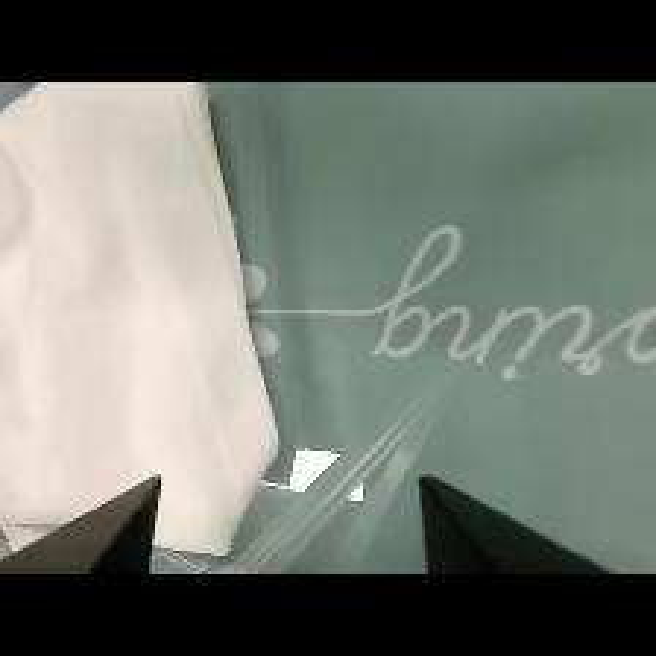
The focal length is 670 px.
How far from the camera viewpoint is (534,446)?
0.638ft

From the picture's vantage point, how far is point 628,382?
17.4 centimetres

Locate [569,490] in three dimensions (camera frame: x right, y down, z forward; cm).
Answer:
(8.2, 3.6, 19.4)

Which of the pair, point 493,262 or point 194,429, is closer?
point 493,262

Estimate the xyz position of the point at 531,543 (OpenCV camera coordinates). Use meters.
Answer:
(0.054, 0.039, 0.147)

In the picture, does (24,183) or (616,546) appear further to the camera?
(24,183)

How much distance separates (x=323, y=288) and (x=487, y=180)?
61mm

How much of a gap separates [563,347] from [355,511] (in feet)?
0.322

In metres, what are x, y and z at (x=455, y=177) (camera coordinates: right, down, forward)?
(0.045, -0.050, 0.178)

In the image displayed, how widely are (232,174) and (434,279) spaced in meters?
0.074

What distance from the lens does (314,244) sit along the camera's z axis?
209 millimetres

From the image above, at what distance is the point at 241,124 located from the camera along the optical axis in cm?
20.6

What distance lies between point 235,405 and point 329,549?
0.066 metres

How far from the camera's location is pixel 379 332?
0.684 feet

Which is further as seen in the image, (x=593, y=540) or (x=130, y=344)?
(x=130, y=344)

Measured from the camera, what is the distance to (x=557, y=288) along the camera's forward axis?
0.572ft

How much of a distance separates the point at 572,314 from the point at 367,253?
0.060 m

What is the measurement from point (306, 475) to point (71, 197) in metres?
0.138

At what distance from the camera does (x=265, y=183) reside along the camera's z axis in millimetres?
210

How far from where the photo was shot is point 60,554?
139 millimetres

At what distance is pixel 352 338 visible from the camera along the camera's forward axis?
0.704 ft
